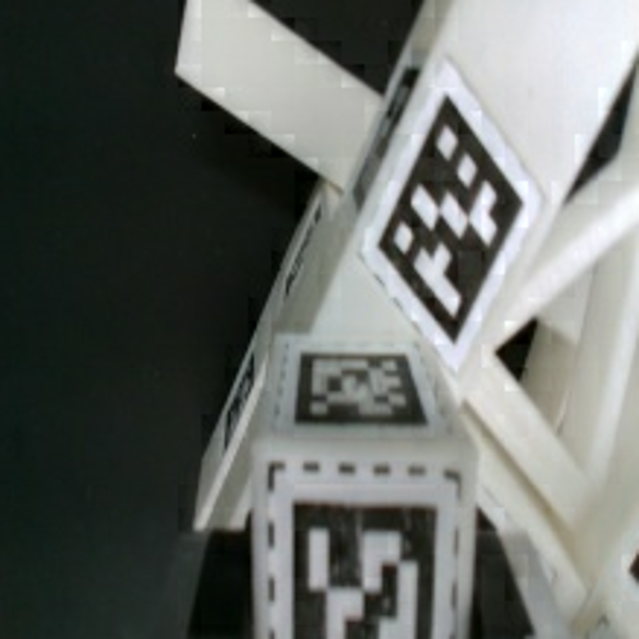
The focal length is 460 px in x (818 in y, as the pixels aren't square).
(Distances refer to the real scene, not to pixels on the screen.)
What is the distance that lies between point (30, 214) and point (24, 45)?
0.037m

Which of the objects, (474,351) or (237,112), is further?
(237,112)

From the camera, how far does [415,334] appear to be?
0.313 feet

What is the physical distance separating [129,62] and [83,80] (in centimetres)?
1.9

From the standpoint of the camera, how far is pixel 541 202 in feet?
0.296

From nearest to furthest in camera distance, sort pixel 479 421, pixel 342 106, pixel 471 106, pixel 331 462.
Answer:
pixel 331 462
pixel 471 106
pixel 479 421
pixel 342 106

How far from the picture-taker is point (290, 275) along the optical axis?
170 mm

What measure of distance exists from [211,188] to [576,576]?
5.73 inches

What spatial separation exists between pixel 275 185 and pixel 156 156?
48mm

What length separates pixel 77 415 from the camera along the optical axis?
0.205m

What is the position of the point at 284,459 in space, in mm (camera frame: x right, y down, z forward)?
(-5, 11, 63)

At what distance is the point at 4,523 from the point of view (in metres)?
0.215

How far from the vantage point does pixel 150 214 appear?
0.619ft

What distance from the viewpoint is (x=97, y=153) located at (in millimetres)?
184

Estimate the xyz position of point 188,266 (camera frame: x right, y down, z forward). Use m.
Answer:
(-0.055, -0.012, 0.193)

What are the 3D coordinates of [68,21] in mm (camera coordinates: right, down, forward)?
(-95, -63, 175)

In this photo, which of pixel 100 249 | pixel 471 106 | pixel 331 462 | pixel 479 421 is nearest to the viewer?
pixel 331 462

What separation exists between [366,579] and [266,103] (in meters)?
0.107

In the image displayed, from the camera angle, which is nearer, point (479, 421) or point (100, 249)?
point (479, 421)

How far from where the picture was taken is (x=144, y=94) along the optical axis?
0.591 ft

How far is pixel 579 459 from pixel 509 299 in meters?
0.045

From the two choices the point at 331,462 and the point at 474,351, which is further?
the point at 474,351

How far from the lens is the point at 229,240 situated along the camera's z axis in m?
0.191
